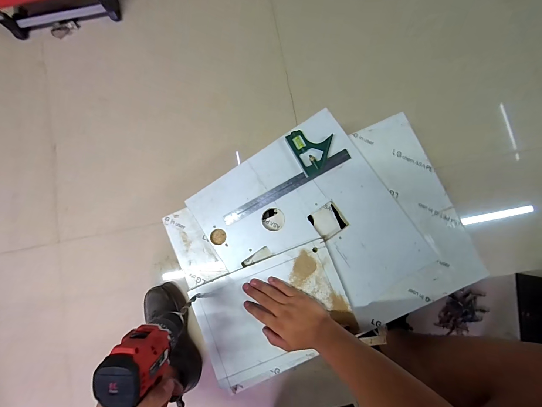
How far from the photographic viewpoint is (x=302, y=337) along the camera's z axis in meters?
0.472

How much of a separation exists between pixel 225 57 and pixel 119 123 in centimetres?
41.3

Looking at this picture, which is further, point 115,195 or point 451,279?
point 115,195

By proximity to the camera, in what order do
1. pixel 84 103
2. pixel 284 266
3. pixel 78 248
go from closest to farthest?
pixel 284 266, pixel 78 248, pixel 84 103

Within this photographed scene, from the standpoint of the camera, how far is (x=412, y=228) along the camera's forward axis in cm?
55.2

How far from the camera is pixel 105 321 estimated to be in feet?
2.403

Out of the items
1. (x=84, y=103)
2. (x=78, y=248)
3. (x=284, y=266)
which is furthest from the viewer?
(x=84, y=103)

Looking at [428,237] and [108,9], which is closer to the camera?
[428,237]

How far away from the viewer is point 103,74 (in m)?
0.866

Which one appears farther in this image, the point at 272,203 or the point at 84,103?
the point at 84,103

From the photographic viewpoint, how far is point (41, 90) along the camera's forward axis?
866 mm

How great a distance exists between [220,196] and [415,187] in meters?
0.431

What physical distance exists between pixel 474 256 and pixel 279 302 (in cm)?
43.8

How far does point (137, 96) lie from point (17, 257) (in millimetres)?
617

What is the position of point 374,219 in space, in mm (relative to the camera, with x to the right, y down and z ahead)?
(220, 35, 549)

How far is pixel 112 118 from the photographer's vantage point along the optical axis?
2.798 feet

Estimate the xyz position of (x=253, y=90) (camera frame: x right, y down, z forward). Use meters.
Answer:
(-0.057, -0.366, 0.837)

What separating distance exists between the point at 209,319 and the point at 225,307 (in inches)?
1.50

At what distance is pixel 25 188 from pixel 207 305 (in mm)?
740

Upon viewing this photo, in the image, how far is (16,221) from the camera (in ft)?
2.573

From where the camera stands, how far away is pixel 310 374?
28.26 inches

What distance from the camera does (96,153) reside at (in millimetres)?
829

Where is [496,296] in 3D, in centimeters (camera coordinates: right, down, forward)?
(63.7, 26.3, 73.0)
